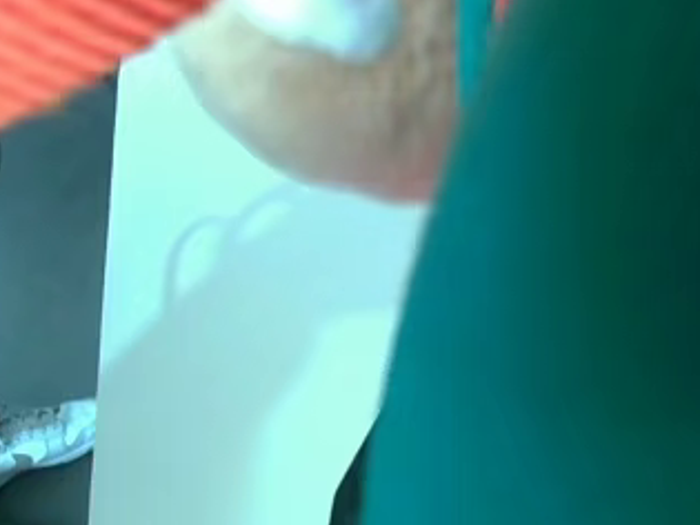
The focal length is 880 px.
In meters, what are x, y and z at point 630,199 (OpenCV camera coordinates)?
(0.019, -0.004, 0.058)

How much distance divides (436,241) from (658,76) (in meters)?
0.019

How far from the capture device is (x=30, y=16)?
7.3 centimetres

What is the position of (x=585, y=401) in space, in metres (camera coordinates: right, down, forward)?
(0.016, 0.010, 0.060)

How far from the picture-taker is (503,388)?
2.40 inches

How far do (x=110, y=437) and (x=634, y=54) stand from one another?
12.92 inches

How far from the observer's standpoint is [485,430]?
0.202 ft

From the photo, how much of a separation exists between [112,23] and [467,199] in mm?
36

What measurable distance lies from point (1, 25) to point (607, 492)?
0.194ft

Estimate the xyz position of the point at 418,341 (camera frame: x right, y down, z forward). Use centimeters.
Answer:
(0.5, 0.6, 6.4)

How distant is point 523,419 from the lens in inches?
2.40

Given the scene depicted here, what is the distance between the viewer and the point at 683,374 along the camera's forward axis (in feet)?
0.198

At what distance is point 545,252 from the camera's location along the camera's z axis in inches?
2.33

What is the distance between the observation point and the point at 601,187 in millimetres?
58

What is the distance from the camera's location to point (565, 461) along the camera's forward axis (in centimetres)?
6.1

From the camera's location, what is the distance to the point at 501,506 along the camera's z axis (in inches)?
2.45
